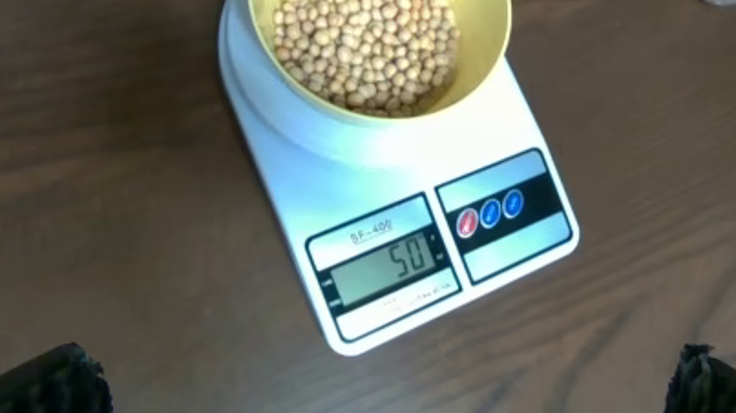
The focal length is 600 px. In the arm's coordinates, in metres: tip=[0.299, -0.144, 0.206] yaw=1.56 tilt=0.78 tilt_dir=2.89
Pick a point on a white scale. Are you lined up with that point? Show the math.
White scale: pixel (426, 216)
Spot straight below the gripper: (290, 369)
Gap right in the image ≈ 0.064 m
Gap up in the image ≈ 0.077 m
Image right, in the arm's axes = (cos(yaw), sin(yaw)) = (cos(1.56), sin(1.56)) = (0.011, 1.000)
Image up, in the arm's axes = (-sin(yaw), cos(yaw)) = (-1.000, 0.011)
Move = gap right * image right + gap up * image up = 0.064 * (0.011, 1.000) + 0.077 * (-1.000, 0.011) = (-0.076, 0.065) m
New position = tip + move = (0.299, -0.144) + (-0.076, 0.065) = (0.223, -0.079) m
Distance to move = sqrt((-0.076)^2 + 0.065^2) = 0.100 m
Lined up (within 0.02 m)? 0.100 >= 0.02, so no
